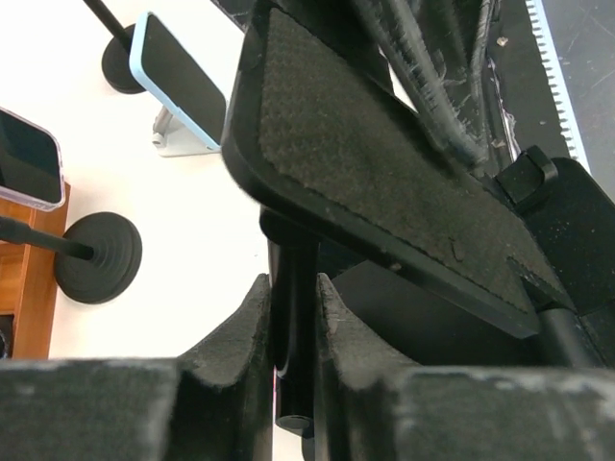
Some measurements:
Taking depth into account, what's the distance between the surface at (266,106) and the surface at (471,442)?
2.1 inches
Please verify whether the lens is less than 2 inches from the surface at (471,442). Write 1 for yes and 0 for no.
1
Ranking the surface at (266,106) and the surface at (196,177) by distance from the camera, which comes out farther?
The surface at (196,177)
So how far away from us is the surface at (487,58) in this picture?
18.5 inches
What distance is the surface at (69,208) from the camera at?
20.9 inches
I need to know if the surface at (183,297) is closer than 10 inches to the camera. Write 1 for yes and 0 for no.
0
